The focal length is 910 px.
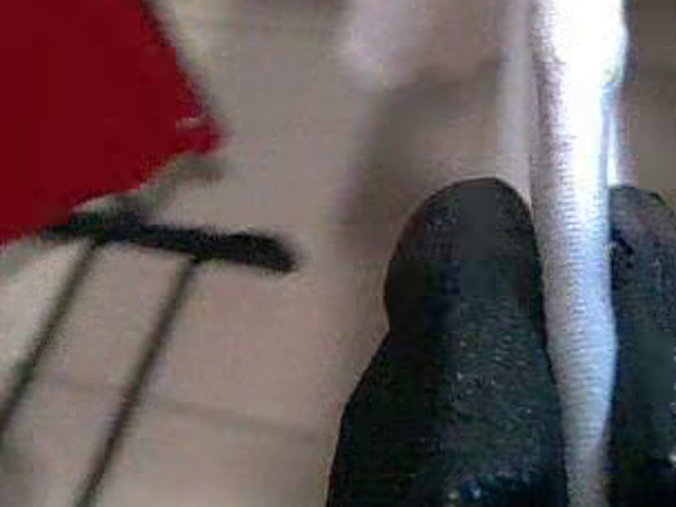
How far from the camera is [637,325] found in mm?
65

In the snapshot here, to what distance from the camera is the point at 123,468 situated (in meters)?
1.084

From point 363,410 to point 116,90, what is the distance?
900 millimetres

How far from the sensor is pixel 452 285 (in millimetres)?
70

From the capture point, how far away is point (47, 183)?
0.978 m

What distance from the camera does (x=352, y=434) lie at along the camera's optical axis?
69 mm

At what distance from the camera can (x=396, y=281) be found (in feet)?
0.253

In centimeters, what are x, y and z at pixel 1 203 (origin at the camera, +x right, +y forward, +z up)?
(-33.6, 97.6, 5.3)

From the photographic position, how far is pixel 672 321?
0.064m

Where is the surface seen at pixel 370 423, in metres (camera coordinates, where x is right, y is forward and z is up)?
(0.003, 0.068, -0.012)

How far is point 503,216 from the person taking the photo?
0.075 m

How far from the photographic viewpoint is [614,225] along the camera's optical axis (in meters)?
0.071

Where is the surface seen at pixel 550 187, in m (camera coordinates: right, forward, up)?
(0.017, 0.070, 0.005)
